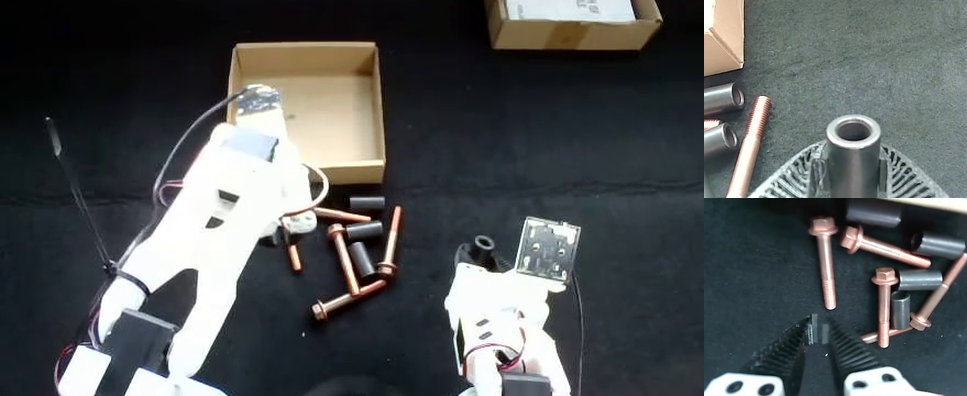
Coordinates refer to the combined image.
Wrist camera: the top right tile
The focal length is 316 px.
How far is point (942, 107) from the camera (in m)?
0.193
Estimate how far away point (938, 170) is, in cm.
17.7
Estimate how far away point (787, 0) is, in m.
0.254
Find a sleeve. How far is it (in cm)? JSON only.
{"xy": [851, 175], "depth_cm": 11.3}
